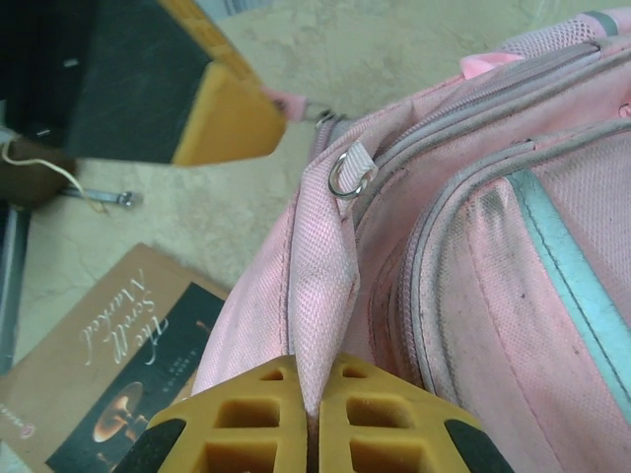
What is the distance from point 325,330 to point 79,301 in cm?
27.4

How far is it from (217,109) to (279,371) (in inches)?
2.82

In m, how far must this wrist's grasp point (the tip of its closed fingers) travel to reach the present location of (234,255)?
0.22

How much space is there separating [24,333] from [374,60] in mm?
389

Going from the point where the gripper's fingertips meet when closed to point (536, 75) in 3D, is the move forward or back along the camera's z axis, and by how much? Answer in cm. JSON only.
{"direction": "forward", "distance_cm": 6.1}

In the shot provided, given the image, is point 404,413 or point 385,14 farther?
point 385,14

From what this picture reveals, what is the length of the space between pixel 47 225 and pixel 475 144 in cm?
36.9

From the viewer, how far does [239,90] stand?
108 millimetres

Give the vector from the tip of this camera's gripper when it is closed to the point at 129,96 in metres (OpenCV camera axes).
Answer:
(-0.049, -0.071, 0.004)

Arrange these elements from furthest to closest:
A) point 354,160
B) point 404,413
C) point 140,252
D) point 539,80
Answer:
point 140,252
point 539,80
point 354,160
point 404,413

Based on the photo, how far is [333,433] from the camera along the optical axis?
0.06m

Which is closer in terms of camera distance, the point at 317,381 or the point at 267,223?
the point at 317,381

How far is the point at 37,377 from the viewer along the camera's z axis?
0.837 ft

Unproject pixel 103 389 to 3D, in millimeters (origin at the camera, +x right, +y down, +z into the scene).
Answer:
(-138, 100, 246)

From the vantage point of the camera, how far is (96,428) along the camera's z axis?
23.4cm

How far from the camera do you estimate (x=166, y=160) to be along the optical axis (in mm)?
109

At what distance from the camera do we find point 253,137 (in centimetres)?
12.4

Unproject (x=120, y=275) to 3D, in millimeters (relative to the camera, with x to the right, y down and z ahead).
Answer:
(-149, 30, 291)

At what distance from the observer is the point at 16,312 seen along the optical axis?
0.31 m

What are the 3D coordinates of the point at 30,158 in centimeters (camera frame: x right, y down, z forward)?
(-25.9, -7.0, 34.3)

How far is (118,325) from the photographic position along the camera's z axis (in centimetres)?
26.9

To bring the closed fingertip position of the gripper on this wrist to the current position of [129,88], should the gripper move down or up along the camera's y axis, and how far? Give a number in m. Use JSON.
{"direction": "up", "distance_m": 0.073}

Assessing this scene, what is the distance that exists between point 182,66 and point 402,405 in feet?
0.31

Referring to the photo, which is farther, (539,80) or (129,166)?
(129,166)

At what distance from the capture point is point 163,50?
0.10 metres

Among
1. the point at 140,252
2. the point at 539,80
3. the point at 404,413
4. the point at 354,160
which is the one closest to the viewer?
the point at 404,413

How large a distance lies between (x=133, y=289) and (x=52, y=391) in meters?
0.08
